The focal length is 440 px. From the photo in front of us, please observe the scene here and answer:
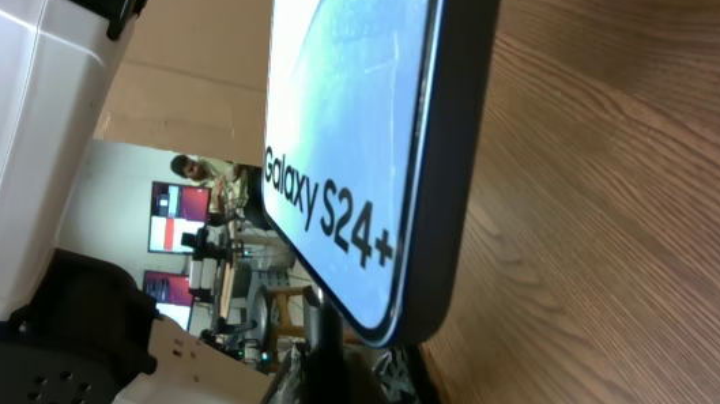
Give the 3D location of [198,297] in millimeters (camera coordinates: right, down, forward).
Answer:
(-1125, 662, 2993)

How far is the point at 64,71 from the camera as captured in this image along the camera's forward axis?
0.19 meters

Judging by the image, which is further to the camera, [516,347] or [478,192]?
[478,192]

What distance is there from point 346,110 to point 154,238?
11.484 ft

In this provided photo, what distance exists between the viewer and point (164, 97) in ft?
2.34

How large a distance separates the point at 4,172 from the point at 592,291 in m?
0.38

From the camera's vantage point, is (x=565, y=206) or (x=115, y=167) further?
(x=115, y=167)

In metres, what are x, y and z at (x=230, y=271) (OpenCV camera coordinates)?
(-0.837, 0.449, 2.804)

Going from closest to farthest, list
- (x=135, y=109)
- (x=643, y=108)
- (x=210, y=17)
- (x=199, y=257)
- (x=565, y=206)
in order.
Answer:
(x=643, y=108), (x=565, y=206), (x=210, y=17), (x=135, y=109), (x=199, y=257)

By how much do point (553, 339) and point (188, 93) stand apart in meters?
0.63

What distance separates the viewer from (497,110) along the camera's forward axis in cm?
47.4

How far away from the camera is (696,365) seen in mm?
269

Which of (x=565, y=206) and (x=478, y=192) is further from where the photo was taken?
(x=478, y=192)

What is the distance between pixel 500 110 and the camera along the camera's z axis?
469 mm

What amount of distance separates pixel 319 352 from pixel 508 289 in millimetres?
373

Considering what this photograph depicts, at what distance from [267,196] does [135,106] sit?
2.346 ft

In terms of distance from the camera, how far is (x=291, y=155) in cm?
9.1

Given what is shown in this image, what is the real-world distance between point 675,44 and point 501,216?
0.648ft

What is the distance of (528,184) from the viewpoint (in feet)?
1.37

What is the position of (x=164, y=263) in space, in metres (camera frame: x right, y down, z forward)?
(-1.647, 0.515, 3.612)

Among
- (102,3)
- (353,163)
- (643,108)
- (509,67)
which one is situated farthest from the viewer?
(509,67)

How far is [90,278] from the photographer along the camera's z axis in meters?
0.29

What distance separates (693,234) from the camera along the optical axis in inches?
11.07
